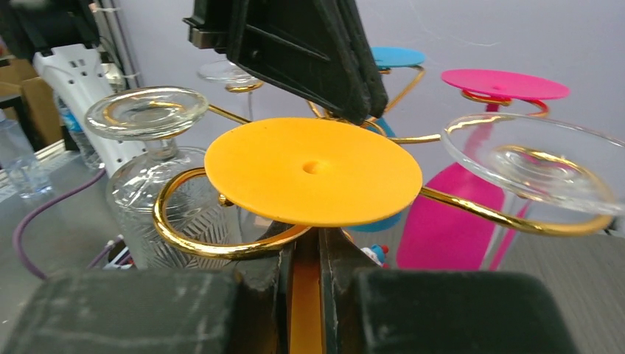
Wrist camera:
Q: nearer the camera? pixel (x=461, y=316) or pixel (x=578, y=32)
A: pixel (x=461, y=316)
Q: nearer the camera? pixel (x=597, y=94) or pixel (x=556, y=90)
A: pixel (x=556, y=90)
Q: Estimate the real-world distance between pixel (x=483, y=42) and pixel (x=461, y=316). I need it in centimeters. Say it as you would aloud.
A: sixty-one centimetres
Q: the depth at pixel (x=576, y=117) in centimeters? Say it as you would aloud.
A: fifty-five centimetres
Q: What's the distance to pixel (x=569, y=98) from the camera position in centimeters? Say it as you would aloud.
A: fifty-four centimetres
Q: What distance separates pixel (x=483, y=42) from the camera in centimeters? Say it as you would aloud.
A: fifty-three centimetres
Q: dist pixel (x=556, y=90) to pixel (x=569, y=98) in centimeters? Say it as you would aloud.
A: forty-five centimetres
